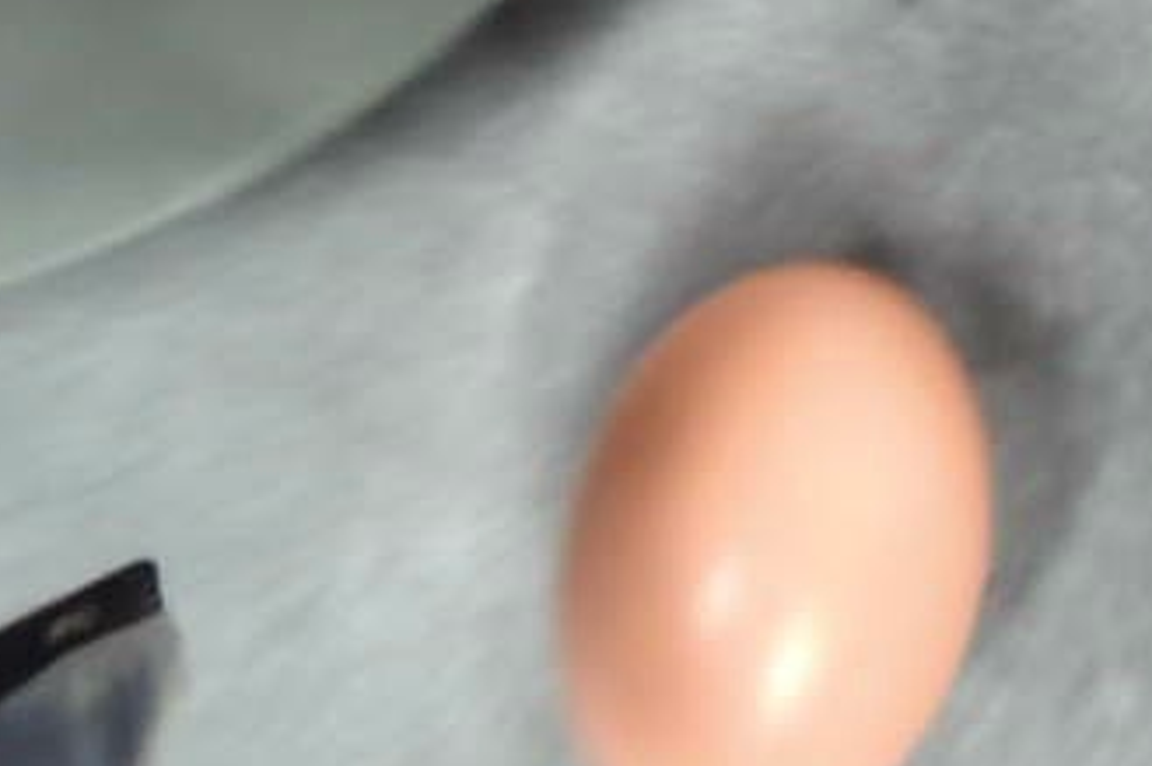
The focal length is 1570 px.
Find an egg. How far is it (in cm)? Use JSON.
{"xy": [775, 568], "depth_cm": 15.2}
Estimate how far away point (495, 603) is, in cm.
18.9
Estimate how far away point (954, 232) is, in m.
0.187
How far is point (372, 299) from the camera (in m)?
0.195
